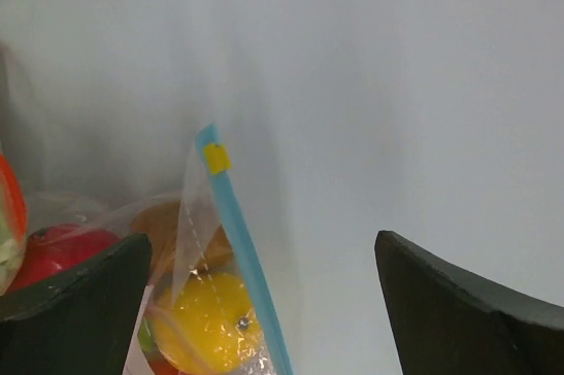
fingertips—the thin blue-green zip strip at (242, 250) distance? Use centimetres. Tell me briefly.
Answer: The distance separating the thin blue-green zip strip at (242, 250) from the fingertips is 4.3 centimetres.
fingertips—the fake food at (206, 326) distance? Use centimetres. Tell me briefly.
Answer: The distance separating the fake food at (206, 326) from the fingertips is 9.5 centimetres.
